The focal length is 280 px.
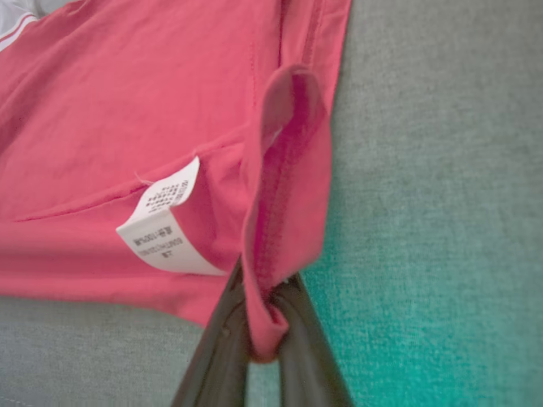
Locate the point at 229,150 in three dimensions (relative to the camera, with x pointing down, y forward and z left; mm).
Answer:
(-23, 122, 18)

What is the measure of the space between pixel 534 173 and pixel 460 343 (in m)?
0.060

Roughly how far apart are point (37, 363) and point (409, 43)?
24.1 cm

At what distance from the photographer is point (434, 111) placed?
0.108 meters

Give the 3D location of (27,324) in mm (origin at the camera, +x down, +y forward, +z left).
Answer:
(69, 146, 141)

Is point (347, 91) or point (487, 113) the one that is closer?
point (487, 113)

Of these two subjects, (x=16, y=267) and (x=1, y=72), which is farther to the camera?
(x=1, y=72)

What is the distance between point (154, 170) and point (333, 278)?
97 mm

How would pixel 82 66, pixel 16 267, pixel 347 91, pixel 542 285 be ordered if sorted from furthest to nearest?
1. pixel 82 66
2. pixel 16 267
3. pixel 347 91
4. pixel 542 285

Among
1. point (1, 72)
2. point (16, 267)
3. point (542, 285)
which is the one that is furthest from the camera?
point (1, 72)

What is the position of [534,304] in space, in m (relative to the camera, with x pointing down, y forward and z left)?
(0.030, 0.081, -0.079)

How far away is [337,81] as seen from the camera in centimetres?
12.5

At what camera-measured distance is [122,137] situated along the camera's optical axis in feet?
0.511

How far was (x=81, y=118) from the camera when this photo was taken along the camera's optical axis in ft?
0.568

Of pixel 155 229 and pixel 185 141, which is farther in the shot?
pixel 185 141

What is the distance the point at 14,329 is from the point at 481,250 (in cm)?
23.6

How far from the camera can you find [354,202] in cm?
10.7

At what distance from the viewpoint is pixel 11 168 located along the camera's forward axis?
18.4cm

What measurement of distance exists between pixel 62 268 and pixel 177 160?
0.086m

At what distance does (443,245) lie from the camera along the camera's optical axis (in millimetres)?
93

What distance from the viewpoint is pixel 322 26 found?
13.2cm

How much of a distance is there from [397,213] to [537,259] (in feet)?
0.138

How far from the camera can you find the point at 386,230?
10.1cm
